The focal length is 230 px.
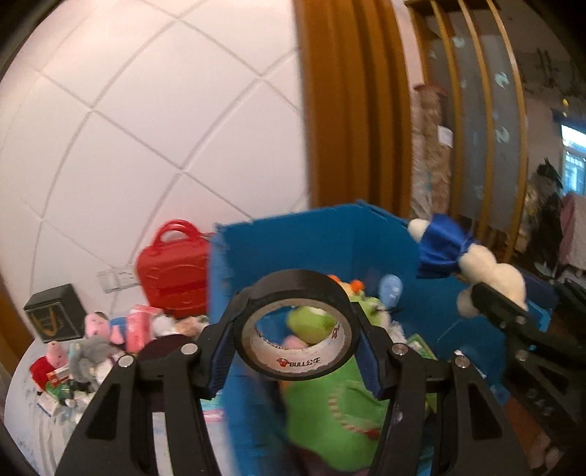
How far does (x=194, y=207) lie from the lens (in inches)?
26.52

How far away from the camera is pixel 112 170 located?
1.651 ft

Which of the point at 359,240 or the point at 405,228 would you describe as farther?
the point at 359,240

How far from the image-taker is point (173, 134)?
1.835 feet

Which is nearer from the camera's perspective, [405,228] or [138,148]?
[405,228]

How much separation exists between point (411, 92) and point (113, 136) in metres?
1.218

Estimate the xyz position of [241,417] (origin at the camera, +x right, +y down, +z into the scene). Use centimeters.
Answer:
(-3.7, 12.3, 12.7)

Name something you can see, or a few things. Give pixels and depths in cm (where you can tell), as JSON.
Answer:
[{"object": "blue bin", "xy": [278, 249], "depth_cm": 57.5}, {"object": "green plush toy", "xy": [330, 414], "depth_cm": 24.0}, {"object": "black box", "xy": [55, 315]}, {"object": "red toy case", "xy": [172, 271], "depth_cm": 55.0}]

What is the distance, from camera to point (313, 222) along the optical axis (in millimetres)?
580

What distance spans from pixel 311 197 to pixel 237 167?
283 millimetres

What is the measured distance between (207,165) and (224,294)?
1.744 feet

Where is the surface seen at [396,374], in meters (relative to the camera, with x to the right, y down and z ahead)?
(0.037, 0.045, 0.064)

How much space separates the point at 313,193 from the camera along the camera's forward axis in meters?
0.777

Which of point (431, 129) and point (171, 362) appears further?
point (431, 129)

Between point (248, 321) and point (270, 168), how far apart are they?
719 mm

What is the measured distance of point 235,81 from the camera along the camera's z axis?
1.869 ft

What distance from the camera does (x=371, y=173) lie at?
79.1 centimetres

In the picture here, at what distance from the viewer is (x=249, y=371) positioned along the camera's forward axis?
0.165 m
